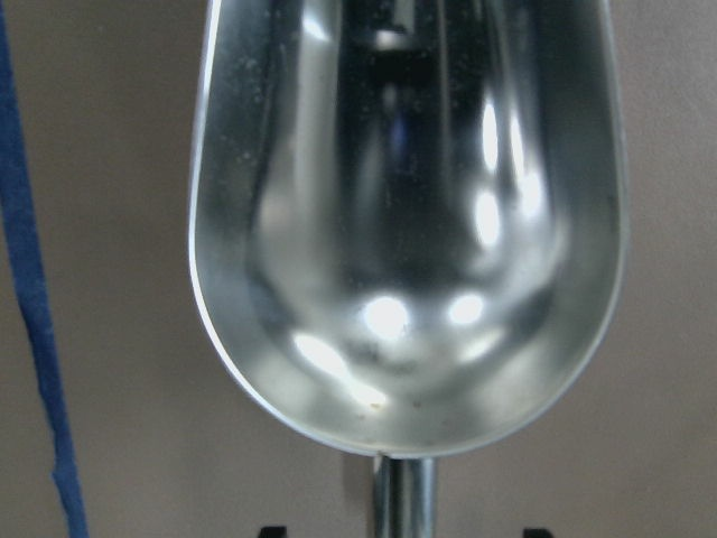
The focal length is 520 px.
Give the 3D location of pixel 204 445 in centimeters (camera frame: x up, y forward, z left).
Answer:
(-6.2, 18.1, 5.4)

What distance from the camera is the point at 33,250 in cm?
15.7

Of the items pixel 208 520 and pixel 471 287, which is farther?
pixel 208 520

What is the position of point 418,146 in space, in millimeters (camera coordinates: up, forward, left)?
(33, 143, -16)

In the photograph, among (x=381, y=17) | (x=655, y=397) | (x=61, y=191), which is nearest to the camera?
(x=381, y=17)

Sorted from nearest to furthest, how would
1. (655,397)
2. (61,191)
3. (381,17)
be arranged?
(381,17), (61,191), (655,397)

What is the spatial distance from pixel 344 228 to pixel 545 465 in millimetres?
118

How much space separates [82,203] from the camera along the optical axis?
15.3cm

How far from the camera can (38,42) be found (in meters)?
0.139

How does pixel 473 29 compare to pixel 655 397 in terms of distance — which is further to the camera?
pixel 655 397

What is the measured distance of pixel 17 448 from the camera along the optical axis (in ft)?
0.588

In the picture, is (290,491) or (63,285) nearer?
(63,285)

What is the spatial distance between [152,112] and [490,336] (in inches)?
4.53

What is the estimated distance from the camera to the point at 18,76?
0.142 meters

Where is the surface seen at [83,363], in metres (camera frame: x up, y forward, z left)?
(-0.032, 0.170, 0.091)

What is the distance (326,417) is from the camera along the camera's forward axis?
14.0 cm

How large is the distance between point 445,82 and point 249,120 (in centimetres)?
5.3

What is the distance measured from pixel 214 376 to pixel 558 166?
126mm

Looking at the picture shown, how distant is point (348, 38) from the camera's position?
5.30 inches

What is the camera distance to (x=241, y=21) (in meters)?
0.130

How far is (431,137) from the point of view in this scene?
142 mm

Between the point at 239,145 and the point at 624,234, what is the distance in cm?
11.2

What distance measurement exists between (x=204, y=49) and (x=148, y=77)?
0.061 feet
